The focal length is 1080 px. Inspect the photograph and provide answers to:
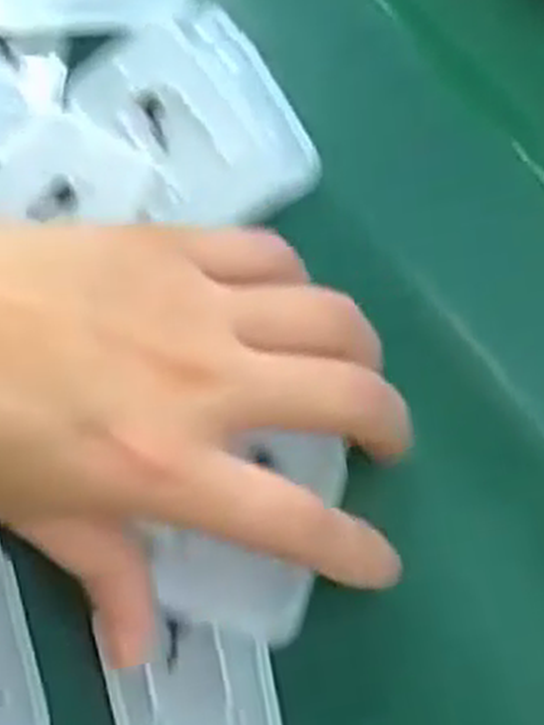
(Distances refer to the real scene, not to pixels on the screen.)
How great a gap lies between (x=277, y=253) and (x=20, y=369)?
7.8cm

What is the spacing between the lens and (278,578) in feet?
0.99

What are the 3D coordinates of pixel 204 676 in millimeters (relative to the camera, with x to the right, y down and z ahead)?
(-18, 85, 303)

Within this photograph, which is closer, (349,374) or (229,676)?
(349,374)

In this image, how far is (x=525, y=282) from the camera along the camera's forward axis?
1.151 ft

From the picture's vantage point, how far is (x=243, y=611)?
30.1cm

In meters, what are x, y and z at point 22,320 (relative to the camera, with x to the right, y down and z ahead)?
(-0.054, -0.009, 0.236)

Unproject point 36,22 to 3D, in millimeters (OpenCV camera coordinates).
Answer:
(-75, -109, 338)

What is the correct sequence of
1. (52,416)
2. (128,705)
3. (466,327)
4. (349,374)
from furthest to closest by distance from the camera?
(466,327)
(128,705)
(349,374)
(52,416)

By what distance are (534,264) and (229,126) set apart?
10.9 centimetres

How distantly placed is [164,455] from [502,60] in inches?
8.32

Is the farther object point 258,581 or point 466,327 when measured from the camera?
point 466,327

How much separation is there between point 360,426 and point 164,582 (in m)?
0.08

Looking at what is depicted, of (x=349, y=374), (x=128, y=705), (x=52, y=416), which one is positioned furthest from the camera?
(x=128, y=705)

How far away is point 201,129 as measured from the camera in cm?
32.8

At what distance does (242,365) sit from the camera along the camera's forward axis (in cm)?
25.3

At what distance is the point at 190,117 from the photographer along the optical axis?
328 millimetres

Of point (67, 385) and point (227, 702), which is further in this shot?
point (227, 702)

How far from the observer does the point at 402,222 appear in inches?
14.39

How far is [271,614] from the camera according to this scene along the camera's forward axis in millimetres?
301

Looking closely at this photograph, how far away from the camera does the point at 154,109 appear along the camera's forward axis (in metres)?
0.33

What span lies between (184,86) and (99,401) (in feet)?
0.43
